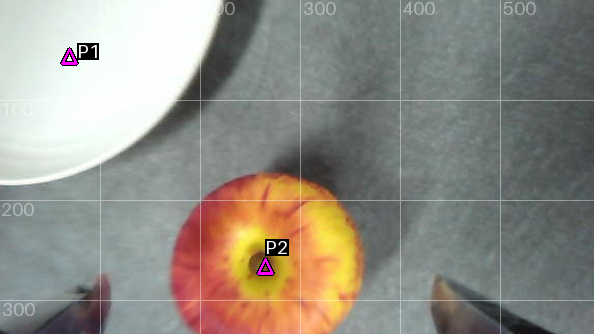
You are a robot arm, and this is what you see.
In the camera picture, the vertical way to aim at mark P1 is up.
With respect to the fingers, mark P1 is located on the left.
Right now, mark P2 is 22 millimeters from the gripper tips.
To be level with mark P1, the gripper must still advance 124 millimeters.
